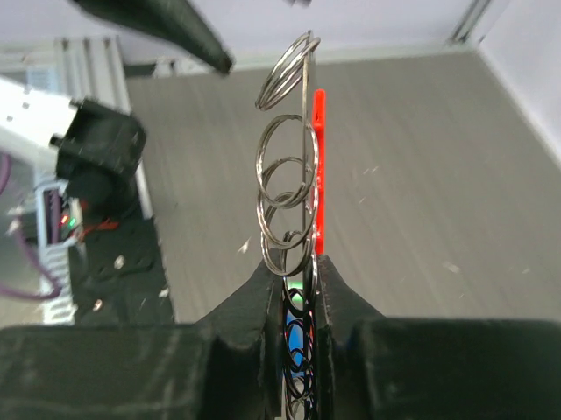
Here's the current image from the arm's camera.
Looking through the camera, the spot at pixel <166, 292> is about 0.450 metres away.
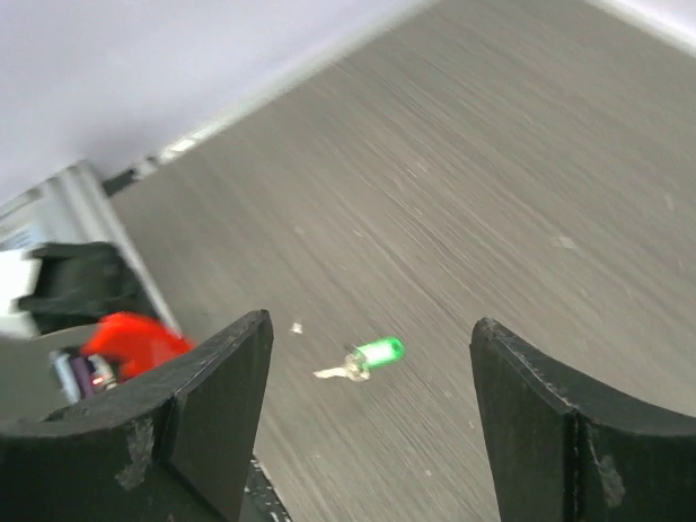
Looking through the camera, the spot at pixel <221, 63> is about 0.714 metres away.
